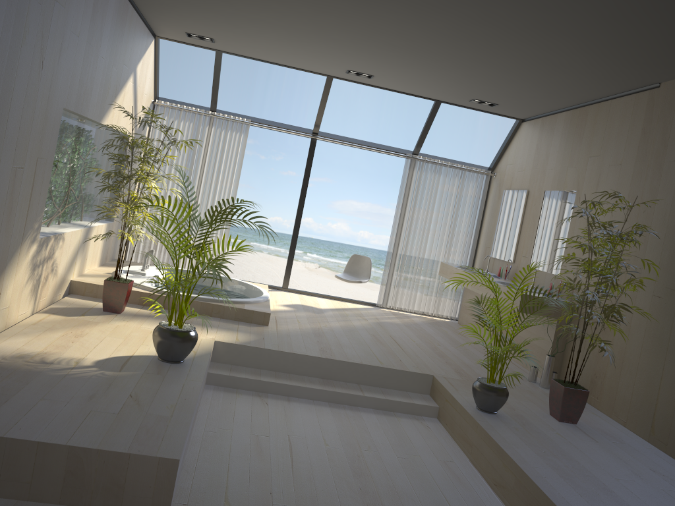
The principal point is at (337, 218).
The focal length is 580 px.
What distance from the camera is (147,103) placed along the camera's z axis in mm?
6978

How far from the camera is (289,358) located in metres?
4.72

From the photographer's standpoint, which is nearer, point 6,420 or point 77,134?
point 6,420

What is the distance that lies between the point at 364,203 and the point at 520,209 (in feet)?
36.8

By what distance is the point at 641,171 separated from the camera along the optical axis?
15.9ft

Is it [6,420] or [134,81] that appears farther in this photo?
[134,81]

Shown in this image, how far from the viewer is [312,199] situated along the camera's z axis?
17991mm

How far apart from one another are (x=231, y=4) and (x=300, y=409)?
3.36 metres

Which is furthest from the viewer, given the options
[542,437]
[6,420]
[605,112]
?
[605,112]

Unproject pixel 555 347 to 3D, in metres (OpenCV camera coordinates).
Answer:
(2.04, 1.21, 5.45)

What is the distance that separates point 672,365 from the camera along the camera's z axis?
412cm

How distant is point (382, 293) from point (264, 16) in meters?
4.01

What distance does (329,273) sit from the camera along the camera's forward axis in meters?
18.1

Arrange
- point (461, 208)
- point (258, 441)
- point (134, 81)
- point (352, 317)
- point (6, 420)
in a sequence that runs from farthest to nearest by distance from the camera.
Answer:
1. point (461, 208)
2. point (352, 317)
3. point (134, 81)
4. point (258, 441)
5. point (6, 420)

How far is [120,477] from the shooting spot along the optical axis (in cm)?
256

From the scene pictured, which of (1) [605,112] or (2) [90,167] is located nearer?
(2) [90,167]

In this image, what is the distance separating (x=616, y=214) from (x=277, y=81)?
13.9m

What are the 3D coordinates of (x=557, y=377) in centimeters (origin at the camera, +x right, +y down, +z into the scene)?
(207, 149, 547)

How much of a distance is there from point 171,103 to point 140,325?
138 inches

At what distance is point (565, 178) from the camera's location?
19.9 feet

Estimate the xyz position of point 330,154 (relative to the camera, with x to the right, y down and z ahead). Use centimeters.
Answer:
(-21, -196, 1797)

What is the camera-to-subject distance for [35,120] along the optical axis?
12.4 feet

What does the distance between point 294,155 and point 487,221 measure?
10.7 meters
